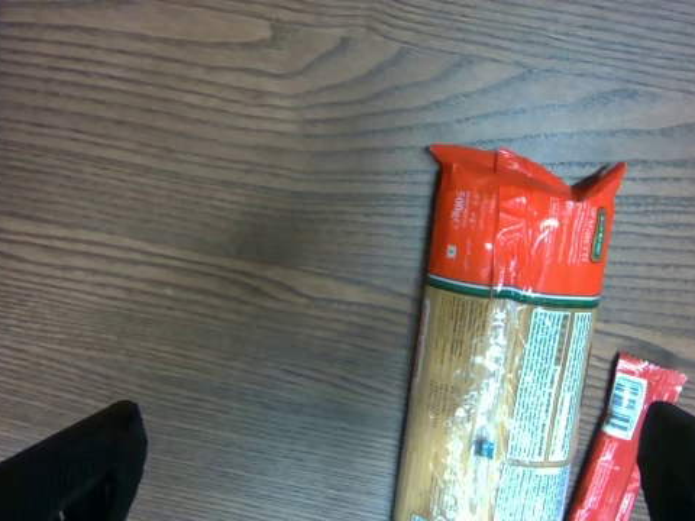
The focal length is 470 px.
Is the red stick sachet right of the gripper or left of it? right
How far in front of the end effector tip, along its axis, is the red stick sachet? 12.0 centimeters
